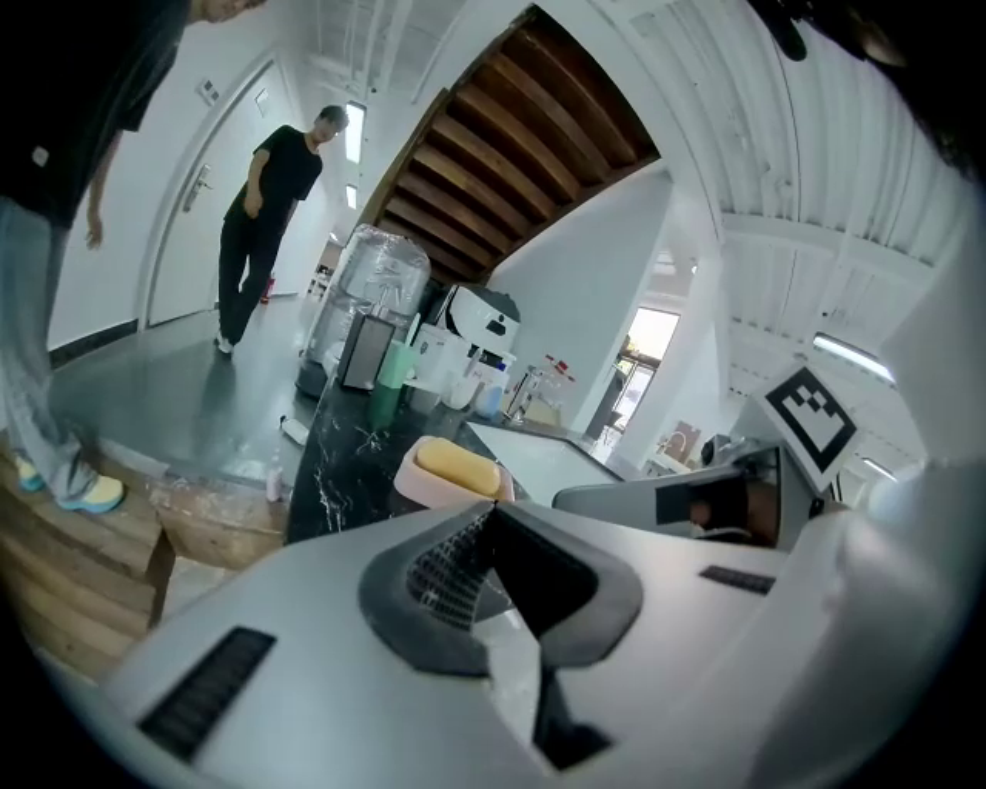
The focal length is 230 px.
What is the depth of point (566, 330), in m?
1.457
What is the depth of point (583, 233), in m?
1.517
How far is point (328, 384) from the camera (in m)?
0.341
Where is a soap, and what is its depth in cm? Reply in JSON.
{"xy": [439, 456], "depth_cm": 23.2}
